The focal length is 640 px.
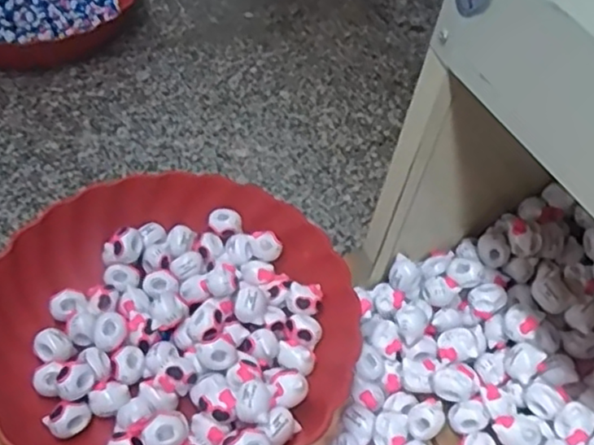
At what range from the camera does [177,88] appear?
2.128 feet

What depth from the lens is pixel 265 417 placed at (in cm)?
37.7

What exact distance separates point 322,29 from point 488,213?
365 millimetres

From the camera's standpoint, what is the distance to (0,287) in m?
0.40

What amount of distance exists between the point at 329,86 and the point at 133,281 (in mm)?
329

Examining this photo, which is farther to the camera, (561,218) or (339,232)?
(339,232)

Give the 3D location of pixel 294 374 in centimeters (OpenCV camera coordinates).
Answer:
(-0.1, 9.5, 40.0)

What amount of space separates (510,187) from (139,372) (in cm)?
28.3

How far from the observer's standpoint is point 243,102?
0.65 meters

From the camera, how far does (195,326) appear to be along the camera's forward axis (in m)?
0.42

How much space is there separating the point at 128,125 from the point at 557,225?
382mm

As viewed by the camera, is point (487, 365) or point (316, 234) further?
point (316, 234)

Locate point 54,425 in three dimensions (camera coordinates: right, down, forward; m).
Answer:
(-0.145, 0.121, 0.376)

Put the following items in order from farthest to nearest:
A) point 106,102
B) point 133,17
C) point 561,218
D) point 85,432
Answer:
point 133,17 → point 106,102 → point 561,218 → point 85,432

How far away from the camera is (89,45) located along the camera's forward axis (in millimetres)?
647

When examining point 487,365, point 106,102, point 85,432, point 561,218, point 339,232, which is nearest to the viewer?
point 85,432

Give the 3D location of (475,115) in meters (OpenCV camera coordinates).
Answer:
(0.104, -0.062, 0.380)

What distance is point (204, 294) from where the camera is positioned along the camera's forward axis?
45.4 cm

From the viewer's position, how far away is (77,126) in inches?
23.26

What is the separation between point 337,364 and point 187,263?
0.13m

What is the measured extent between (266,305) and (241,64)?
0.33 meters

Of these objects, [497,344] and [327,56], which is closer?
[497,344]

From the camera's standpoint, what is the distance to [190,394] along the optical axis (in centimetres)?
40.2
